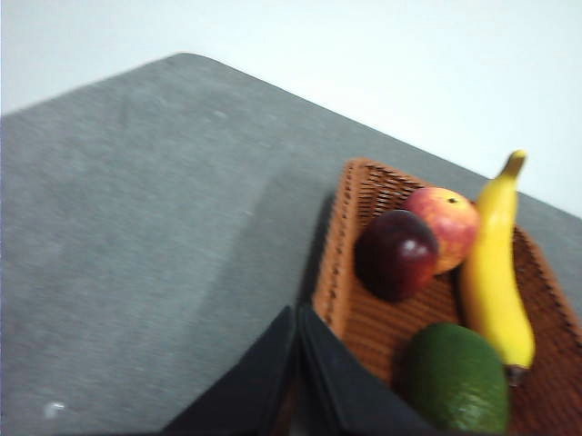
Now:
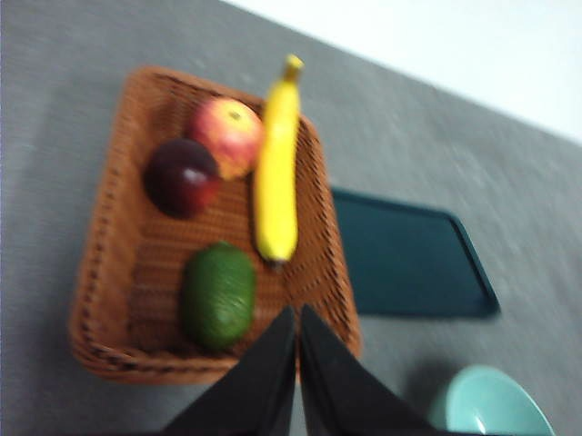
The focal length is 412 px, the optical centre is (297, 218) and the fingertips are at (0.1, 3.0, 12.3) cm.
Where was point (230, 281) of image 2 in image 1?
[480, 360]
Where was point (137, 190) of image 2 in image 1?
[348, 259]
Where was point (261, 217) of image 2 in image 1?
[483, 313]
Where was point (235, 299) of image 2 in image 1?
[488, 385]
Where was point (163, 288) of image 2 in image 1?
[369, 368]
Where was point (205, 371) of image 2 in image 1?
out of view
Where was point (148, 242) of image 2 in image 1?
[352, 314]
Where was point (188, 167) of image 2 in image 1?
[410, 236]
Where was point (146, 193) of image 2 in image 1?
[354, 268]
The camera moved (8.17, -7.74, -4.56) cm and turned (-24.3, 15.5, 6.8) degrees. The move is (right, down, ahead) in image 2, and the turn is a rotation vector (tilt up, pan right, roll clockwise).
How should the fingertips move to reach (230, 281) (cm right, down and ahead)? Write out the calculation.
Same point in image 1: (480, 360)
Lens distortion: small
Without the rotation = (480, 360) rotated by (24.3, -15.5, -6.8) degrees = (356, 162)
Parallax in x = 356 − 230 = 126 px
Pixels from centre = 356 − 297 = 59 px
Depth = (focal length × move right − pixels from centre × move ahead) / parallax = (412 × 8.17 − 59 × (-4.56)) / 126 = (3366.04 − (-269.04)) / 126 = 3635.08 / 126 = 28.8 cm
Right of the camera = (x − centre x) × depth / focal length = (230 − 297) × 28.8 / 412 = -4.7 cm
Down from the camera = (y − centre y) × depth / focal length = (281 − 218) × 28.8 / 412 = 4.4 cm
From the fingertips = (right, down, depth) − fingertips = (-4.7, 4.4, 28.8) − (0.1, 3.0, 12.3) = (-4.8, 1.4, 16.5) cm
Would the fingertips close on that exact spot? no
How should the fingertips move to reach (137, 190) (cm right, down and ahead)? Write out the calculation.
Same point in image 1: (348, 259)
Lens distortion: small
Without the rotation = (348, 259) rotated by (24.3, -15.5, -6.8) degrees = (228, 78)
Parallax in y = 78 − 190 = -112 px
Pixels from centre = 78 − 218 = -140 px
Depth = (focal length × move down − pixels from centre × move ahead) / parallax = (412 × (-7.74) − (-140) × (-4.56)) / (-112) = (-3188.88 − 638.4) / (-112) = -3827.28 / (-112) = 34.2 cm
Right of the camera = (x − centre x) × depth / focal length = (137 − 297) × 34.2 / 412 = -13.3 cm
Down from the camera = (y − centre y) × depth / focal length = (190 − 218) × 34.2 / 412 = -2.3 cm
From the fingertips = (right, down, depth) − fingertips = (-13.3, -2.3, 34.2) − (0.1, 3.0, 12.3) = (-13.4, -5.3, 21.9) cm
Would the fingertips close on that exact spot? no
